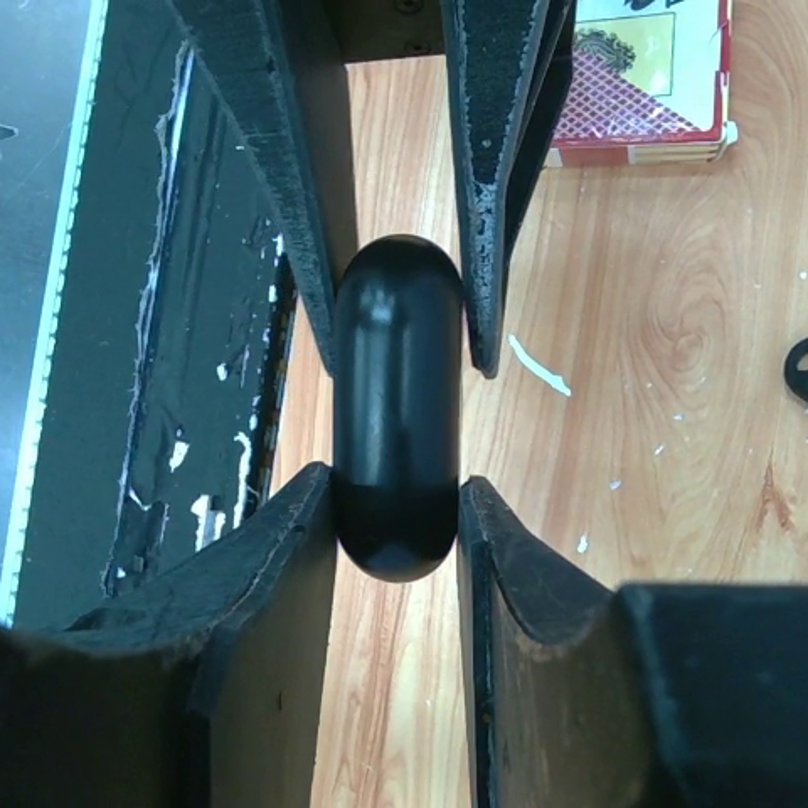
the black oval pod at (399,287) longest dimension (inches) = 2.5
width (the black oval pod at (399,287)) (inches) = 0.9
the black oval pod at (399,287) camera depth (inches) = 5.1
